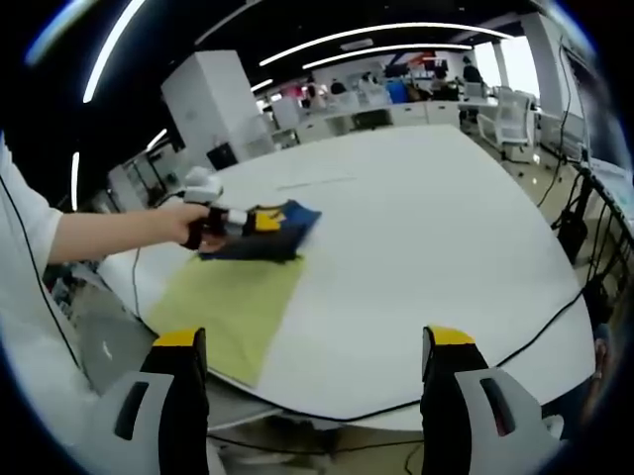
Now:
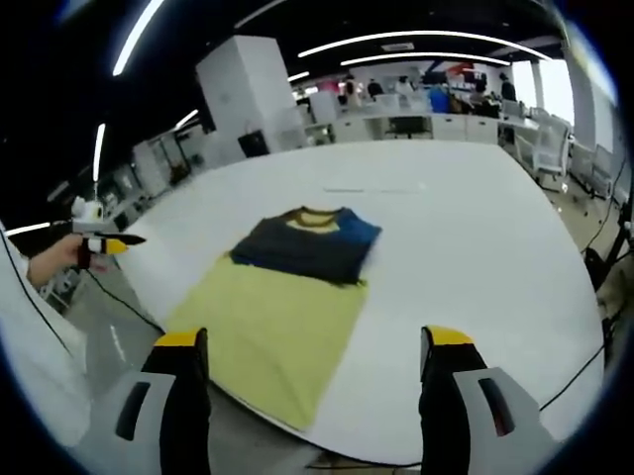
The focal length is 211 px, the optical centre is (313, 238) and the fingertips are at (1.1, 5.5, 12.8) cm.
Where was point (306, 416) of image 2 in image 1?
[254, 371]
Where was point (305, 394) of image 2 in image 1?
[253, 353]
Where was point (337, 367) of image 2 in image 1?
[278, 329]
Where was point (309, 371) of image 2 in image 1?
[256, 334]
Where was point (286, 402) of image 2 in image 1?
[238, 361]
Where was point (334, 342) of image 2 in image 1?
[275, 309]
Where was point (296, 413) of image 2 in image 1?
[246, 370]
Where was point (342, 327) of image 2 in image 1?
[282, 295]
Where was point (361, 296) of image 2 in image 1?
[298, 269]
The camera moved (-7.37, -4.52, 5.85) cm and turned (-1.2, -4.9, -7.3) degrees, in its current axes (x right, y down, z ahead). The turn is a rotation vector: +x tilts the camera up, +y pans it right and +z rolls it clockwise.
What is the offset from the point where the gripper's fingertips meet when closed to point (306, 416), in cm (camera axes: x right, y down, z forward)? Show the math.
Match in image 1: (254, 371)
Lens distortion: too large to triangulate
Depth ≈ 18.2 cm
Right of the camera ≈ -0.9 cm
Down from the camera ≈ 21.1 cm
From the fingertips = (right, down, depth) − fingertips = (-0.9, 21.1, 18.2) − (1.1, 5.5, 12.8) = (-2.0, 15.6, 5.4) cm
Between the fingers? no
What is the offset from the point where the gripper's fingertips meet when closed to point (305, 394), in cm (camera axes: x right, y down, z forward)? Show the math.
Match in image 1: (253, 353)
Lens distortion: too large to triangulate
Depth ≈ 20.7 cm
Right of the camera ≈ -1.0 cm
Down from the camera ≈ 19.2 cm
From the fingertips = (right, down, depth) − fingertips = (-1.0, 19.2, 20.7) − (1.1, 5.5, 12.8) = (-2.1, 13.7, 7.9) cm
Between the fingers? no
